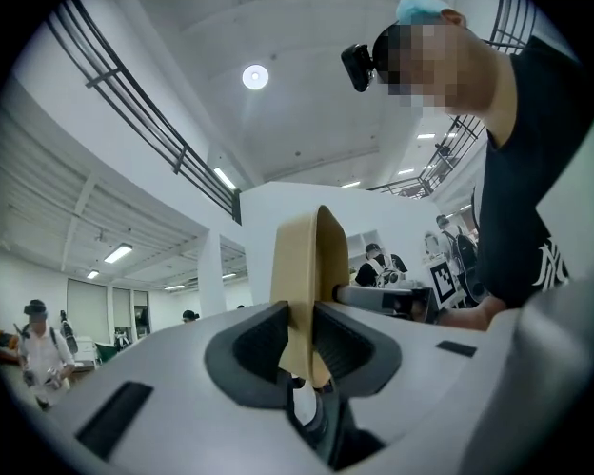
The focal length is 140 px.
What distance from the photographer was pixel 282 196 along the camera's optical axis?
113.11 inches

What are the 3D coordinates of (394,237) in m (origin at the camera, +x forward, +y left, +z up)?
(2.165, -1.660, -0.006)

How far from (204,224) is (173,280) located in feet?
14.854

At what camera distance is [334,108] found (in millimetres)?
3390

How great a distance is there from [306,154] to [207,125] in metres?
3.490

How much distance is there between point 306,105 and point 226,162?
3059mm

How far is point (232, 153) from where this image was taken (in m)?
3.392

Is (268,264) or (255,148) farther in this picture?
(255,148)

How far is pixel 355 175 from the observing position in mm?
6563

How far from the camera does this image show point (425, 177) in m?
3.920

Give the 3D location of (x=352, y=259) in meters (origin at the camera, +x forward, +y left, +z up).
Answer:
(2.089, -0.846, -0.336)

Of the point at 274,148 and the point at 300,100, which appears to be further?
the point at 274,148

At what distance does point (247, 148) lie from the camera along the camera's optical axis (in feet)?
13.549

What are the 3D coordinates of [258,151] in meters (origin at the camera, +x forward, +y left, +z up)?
(4.352, 1.317, 2.896)

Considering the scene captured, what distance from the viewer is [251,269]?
8.175 ft

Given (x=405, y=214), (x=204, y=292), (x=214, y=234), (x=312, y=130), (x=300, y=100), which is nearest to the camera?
(x=204, y=292)

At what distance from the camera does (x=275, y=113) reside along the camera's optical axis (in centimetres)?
326.4

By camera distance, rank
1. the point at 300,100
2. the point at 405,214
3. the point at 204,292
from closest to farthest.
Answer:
the point at 204,292, the point at 405,214, the point at 300,100

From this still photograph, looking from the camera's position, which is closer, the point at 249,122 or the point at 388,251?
the point at 388,251

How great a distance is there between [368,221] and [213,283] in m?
2.546

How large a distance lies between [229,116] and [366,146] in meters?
5.118

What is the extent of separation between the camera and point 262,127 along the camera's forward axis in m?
3.551

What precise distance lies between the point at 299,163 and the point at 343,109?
2.516m
